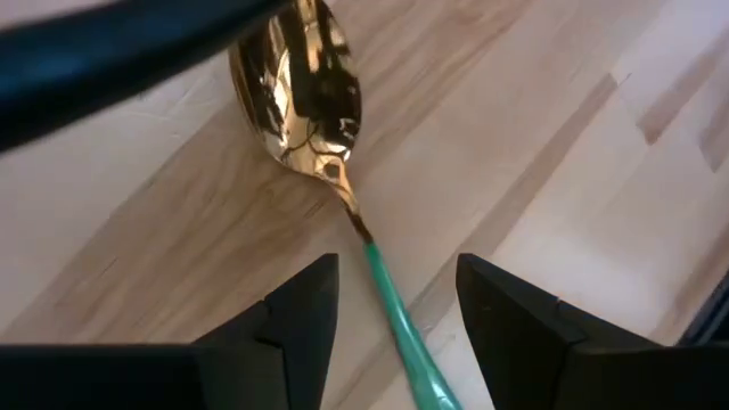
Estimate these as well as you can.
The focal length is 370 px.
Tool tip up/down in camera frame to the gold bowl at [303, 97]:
Up.
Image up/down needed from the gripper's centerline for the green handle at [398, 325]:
Down.
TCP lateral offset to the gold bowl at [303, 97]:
Left: 0.028 m.
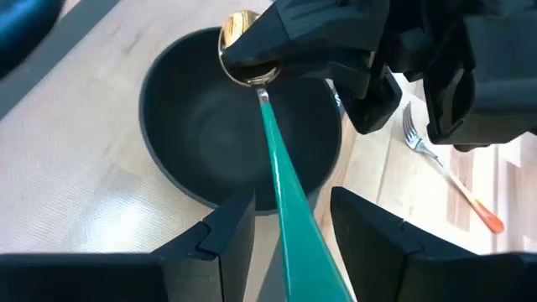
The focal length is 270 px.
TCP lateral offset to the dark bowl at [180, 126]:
Left: 0.086 m.
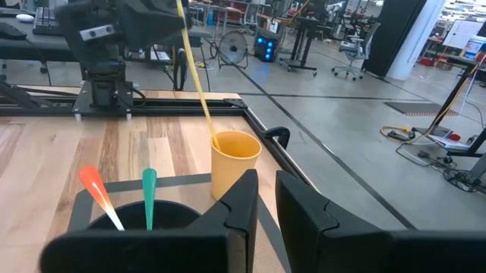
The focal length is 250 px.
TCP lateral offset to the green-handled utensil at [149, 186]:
Left: 0.125 m.
